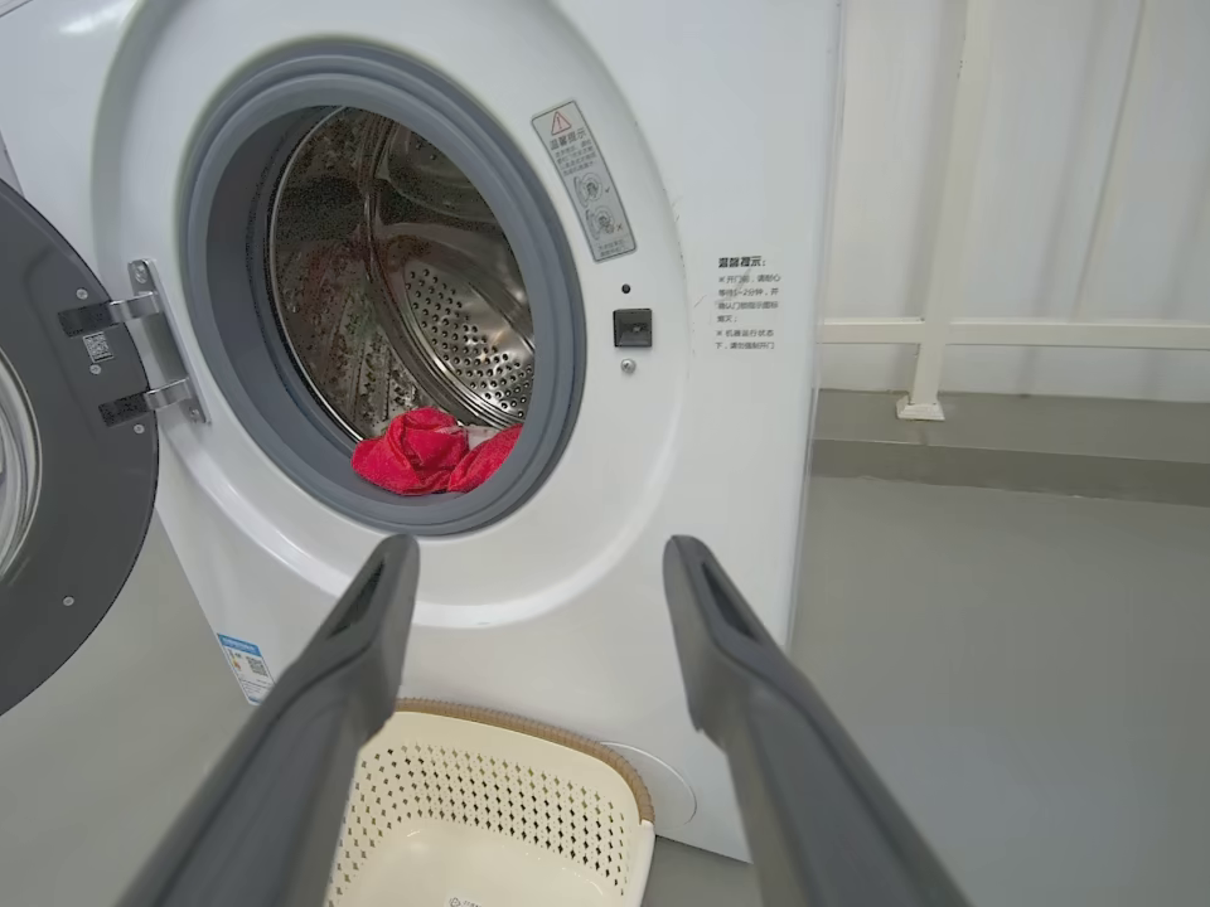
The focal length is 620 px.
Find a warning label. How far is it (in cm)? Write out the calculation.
Location: (582, 179)
Endpoints: (553, 108), (621, 256)
Size in pixels = √((621 - 553)² + (256 - 108)²) = 163 px
Actual size ≈ 8.2 cm
Depth = focal length × actual size / size in pixels = 620 × 8.2 / 163 = 31.2 cm
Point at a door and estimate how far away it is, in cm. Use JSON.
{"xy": [93, 542], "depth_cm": 47.4}
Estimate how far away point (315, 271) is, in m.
0.698
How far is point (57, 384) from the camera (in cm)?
43.7
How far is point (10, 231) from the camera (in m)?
0.406
